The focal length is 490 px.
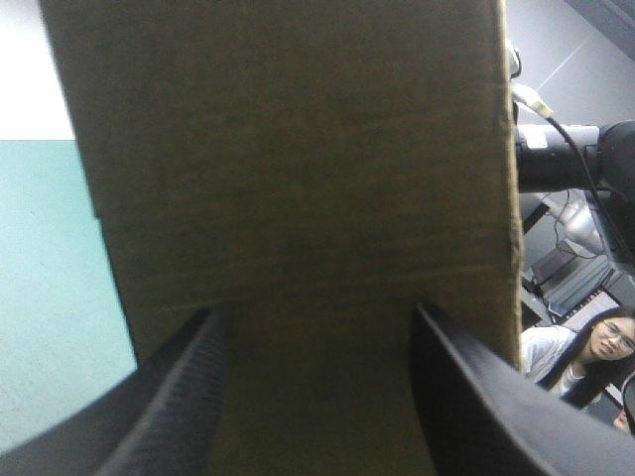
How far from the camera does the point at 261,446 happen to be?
128 mm

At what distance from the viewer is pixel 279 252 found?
116 millimetres

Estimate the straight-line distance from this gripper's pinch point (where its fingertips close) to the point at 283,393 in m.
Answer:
0.017

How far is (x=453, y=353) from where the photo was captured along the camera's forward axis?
0.091 metres

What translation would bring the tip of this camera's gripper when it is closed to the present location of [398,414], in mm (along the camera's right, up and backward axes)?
(20, -19, -4)

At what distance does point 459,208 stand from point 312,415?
64 millimetres

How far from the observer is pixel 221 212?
0.115 meters

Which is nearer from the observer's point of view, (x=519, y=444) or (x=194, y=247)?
(x=519, y=444)

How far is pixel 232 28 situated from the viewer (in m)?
0.107

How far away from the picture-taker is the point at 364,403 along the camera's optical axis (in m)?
0.124

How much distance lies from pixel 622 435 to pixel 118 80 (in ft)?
0.368

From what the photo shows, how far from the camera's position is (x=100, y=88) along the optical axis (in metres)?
0.110

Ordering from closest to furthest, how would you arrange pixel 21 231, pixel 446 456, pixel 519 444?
pixel 519 444 < pixel 446 456 < pixel 21 231

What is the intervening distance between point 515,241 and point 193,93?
3.16 inches

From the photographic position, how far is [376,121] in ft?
0.360

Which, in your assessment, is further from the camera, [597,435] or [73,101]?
[73,101]

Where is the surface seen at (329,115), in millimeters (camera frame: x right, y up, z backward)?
(4, 22, -110)

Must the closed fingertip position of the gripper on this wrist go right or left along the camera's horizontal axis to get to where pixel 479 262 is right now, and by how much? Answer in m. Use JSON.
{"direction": "right", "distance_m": 0.037}

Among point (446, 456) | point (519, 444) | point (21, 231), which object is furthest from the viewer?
point (21, 231)

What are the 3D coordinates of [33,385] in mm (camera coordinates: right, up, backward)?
(-244, -150, -432)

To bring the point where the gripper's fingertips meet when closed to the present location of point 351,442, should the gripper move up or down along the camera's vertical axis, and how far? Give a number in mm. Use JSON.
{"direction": "down", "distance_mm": 27}

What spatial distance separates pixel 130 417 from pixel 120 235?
0.054 m

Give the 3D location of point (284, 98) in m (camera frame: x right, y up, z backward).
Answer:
(-0.006, 0.026, -0.109)

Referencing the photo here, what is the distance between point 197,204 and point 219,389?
43mm

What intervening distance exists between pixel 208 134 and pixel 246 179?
0.013 meters

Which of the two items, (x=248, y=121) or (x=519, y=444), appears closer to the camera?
(x=519, y=444)

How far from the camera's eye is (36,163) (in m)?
0.658
